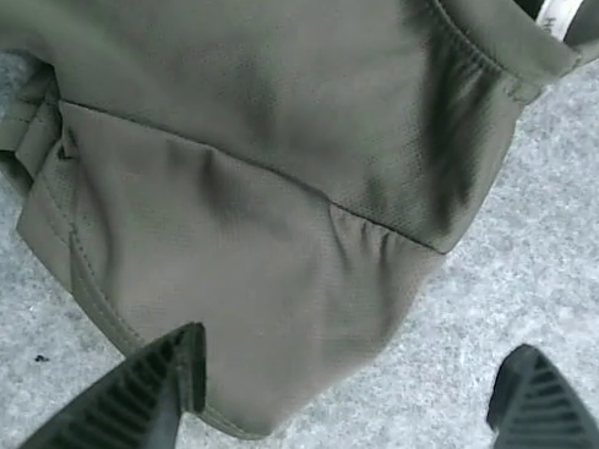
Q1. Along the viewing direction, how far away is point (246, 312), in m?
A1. It's about 0.190 m away.

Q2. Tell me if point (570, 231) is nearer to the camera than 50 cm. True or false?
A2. True

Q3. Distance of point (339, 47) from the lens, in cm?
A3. It's 19.9 cm away.

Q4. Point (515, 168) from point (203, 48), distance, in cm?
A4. About 11.8 cm apart.

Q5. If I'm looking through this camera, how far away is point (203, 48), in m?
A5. Point (203, 48) sits about 0.190 m away.

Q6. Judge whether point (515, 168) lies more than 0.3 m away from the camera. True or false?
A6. False

